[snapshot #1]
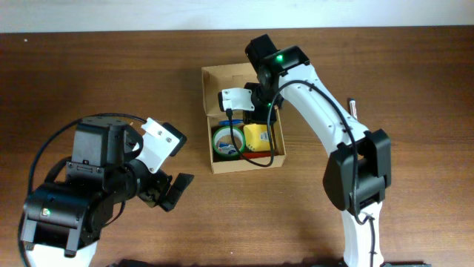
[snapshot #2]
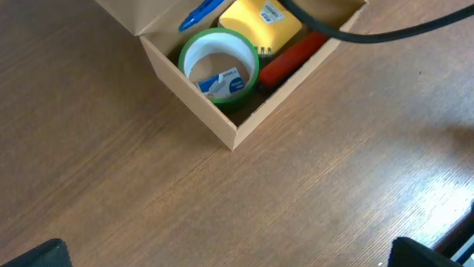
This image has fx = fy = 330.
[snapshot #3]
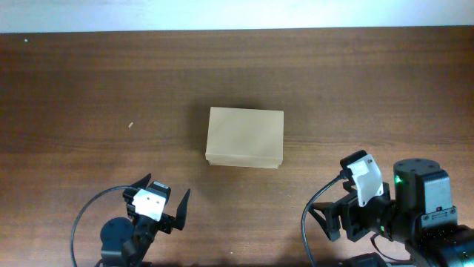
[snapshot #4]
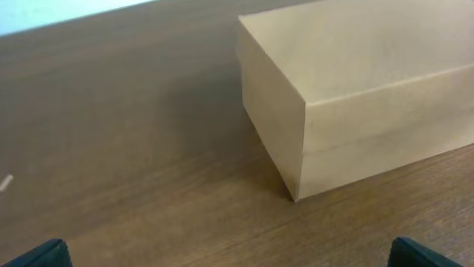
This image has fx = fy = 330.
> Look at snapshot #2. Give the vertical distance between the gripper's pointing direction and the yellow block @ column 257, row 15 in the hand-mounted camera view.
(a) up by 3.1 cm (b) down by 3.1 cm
(a) up by 3.1 cm
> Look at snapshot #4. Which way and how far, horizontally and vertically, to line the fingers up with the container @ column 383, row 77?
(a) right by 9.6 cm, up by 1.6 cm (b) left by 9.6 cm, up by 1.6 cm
(a) right by 9.6 cm, up by 1.6 cm
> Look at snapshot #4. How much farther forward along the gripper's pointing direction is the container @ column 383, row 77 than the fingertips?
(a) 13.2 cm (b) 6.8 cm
(a) 13.2 cm
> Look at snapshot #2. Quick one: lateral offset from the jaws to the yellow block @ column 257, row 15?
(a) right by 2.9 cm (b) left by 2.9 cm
(a) right by 2.9 cm
